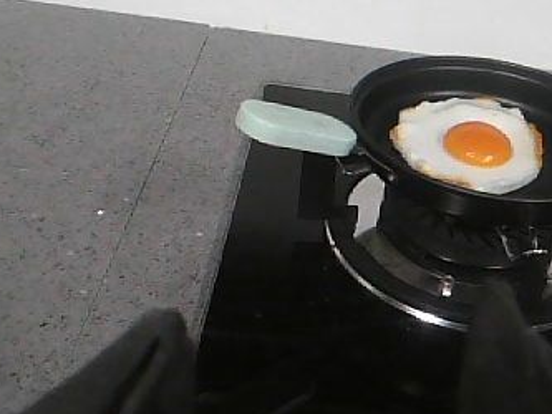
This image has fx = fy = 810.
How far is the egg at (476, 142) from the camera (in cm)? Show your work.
Actual size ≈ 8.6 cm
Endpoints: (398, 119), (540, 161)
Apparent size = √((540 - 398)² + (161 - 119)²) = 148 px
Depth = focal length × actual size / apparent size = 810 × 8.6 / 148 = 47.1 cm
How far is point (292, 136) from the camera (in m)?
0.387
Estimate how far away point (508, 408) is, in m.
0.105
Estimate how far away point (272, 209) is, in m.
0.518
